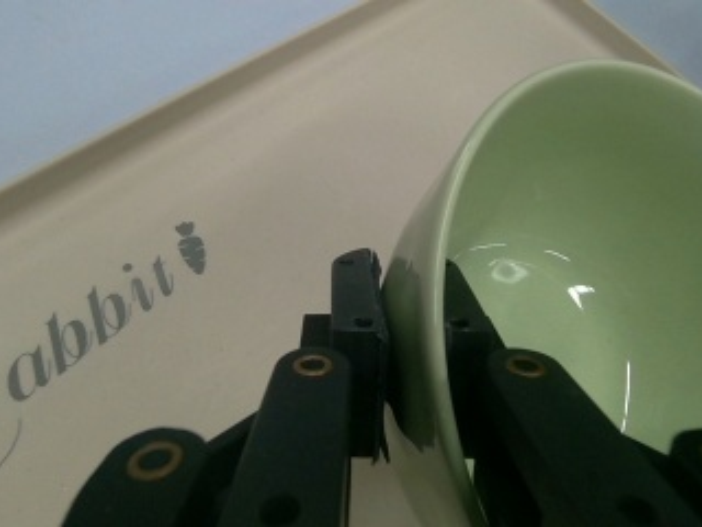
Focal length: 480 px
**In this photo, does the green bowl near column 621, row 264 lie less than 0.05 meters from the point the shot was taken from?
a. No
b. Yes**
a

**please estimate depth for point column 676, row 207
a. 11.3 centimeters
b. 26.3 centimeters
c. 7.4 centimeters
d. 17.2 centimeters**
a

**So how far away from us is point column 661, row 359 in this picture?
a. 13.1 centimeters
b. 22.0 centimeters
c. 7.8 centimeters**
a

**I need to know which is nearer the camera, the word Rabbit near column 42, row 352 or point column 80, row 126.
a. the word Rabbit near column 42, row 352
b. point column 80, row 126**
a

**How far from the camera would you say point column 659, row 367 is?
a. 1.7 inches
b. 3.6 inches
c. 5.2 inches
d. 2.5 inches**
c

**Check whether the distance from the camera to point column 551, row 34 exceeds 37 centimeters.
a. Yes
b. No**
b

